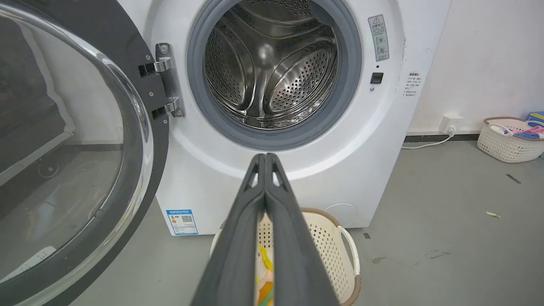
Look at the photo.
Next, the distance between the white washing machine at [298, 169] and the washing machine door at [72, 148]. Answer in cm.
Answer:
42.1 centimetres.
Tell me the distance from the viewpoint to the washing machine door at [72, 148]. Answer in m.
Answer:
0.258 metres.
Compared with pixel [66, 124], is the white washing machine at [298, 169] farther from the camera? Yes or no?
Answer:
Yes.
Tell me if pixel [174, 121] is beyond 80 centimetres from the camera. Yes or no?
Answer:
No.
